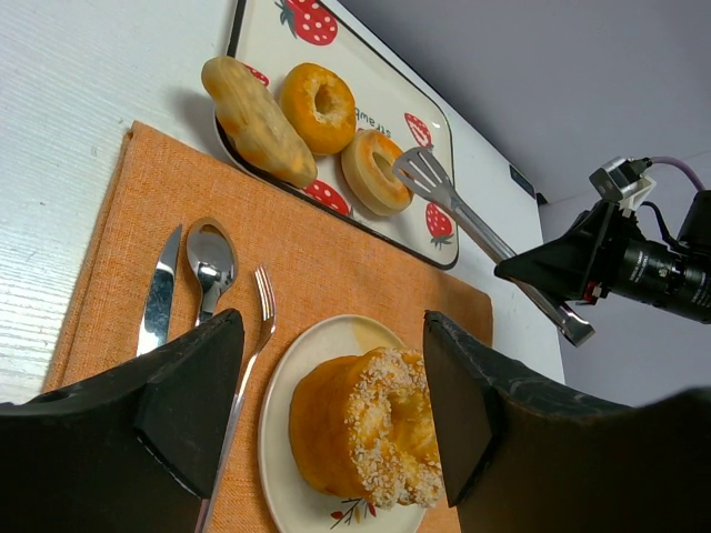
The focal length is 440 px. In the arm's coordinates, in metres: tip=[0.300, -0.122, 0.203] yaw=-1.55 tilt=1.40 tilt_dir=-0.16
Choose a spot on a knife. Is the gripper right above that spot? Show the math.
Knife: at (157, 313)
Going straight down, the gripper lands at: (127, 384)
Gap right in the image: about 0.008 m
Gap up in the image: about 0.046 m
Image right, in the arm's axes = (cos(yaw), sin(yaw)) = (cos(-1.55), sin(-1.55)) = (0.021, -1.000)
Image up, in the arm's axes = (-sin(yaw), cos(yaw)) = (1.000, 0.021)
Move = gap right * image right + gap up * image up = 0.008 * (0.021, -1.000) + 0.046 * (1.000, 0.021) = (0.046, -0.007) m
Goal = tip + move = (0.300, -0.122) + (0.046, -0.007) = (0.346, -0.129) m
Distance to move = sqrt(0.046^2 + (-0.007)^2) = 0.047 m
Lined up (within 0.02 m)? 0.047 >= 0.02, so no
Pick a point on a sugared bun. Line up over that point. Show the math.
Sugared bun: at (361, 428)
Going straight down, the gripper lands at: (127, 384)
Gap right in the image: about 0.117 m
Gap up in the image: about -0.021 m
Image right, in the arm's axes = (cos(yaw), sin(yaw)) = (cos(-1.55), sin(-1.55)) = (0.021, -1.000)
Image up, in the arm's axes = (-sin(yaw), cos(yaw)) = (1.000, 0.021)
Move = gap right * image right + gap up * image up = 0.117 * (0.021, -1.000) + (-0.021) * (1.000, 0.021) = (-0.019, -0.117) m
Goal = tip + move = (0.300, -0.122) + (-0.019, -0.117) = (0.281, -0.239) m
Distance to move = sqrt((-0.019)^2 + (-0.117)^2) = 0.119 m
Lined up to begin with (within 0.02 m)? 0.119 >= 0.02, so no
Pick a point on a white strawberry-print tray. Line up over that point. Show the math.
White strawberry-print tray: at (282, 33)
Going straight down, the gripper lands at: (127, 384)
Gap right in the image: about 0.074 m
Gap up in the image: about 0.371 m
Image right, in the arm's axes = (cos(yaw), sin(yaw)) = (cos(-1.55), sin(-1.55)) = (0.021, -1.000)
Image up, in the arm's axes = (-sin(yaw), cos(yaw)) = (1.000, 0.021)
Move = gap right * image right + gap up * image up = 0.074 * (0.021, -1.000) + 0.371 * (1.000, 0.021) = (0.373, -0.066) m
Goal = tip + move = (0.300, -0.122) + (0.373, -0.066) = (0.673, -0.188) m
Distance to move = sqrt(0.373^2 + (-0.066)^2) = 0.379 m
Lined up to begin with (within 0.02 m)? 0.379 >= 0.02, so no
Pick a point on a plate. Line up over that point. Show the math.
Plate: at (300, 510)
Going straight down, the gripper lands at: (127, 384)
Gap right in the image: about 0.138 m
Gap up in the image: about -0.073 m
Image right, in the arm's axes = (cos(yaw), sin(yaw)) = (cos(-1.55), sin(-1.55)) = (0.021, -1.000)
Image up, in the arm's axes = (-sin(yaw), cos(yaw)) = (1.000, 0.021)
Move = gap right * image right + gap up * image up = 0.138 * (0.021, -1.000) + (-0.073) * (1.000, 0.021) = (-0.070, -0.140) m
Goal = tip + move = (0.300, -0.122) + (-0.070, -0.140) = (0.230, -0.262) m
Distance to move = sqrt((-0.070)^2 + (-0.140)^2) = 0.157 m
Lined up to begin with (within 0.02 m)? 0.157 >= 0.02, so no
